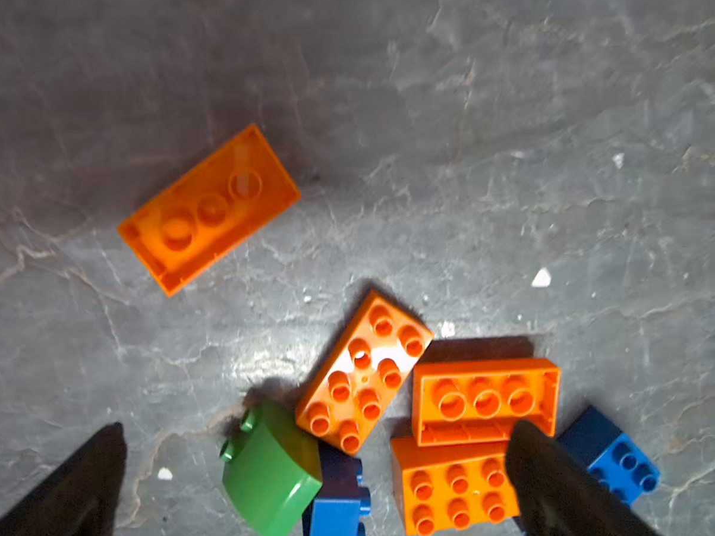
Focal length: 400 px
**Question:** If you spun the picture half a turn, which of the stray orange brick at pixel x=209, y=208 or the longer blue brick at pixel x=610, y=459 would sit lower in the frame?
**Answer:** the stray orange brick

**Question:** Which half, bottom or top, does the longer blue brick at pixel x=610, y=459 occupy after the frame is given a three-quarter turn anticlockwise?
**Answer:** bottom

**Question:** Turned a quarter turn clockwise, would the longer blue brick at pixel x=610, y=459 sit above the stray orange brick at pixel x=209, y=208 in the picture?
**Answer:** no

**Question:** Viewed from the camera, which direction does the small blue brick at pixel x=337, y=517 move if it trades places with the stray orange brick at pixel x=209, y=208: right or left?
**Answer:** left

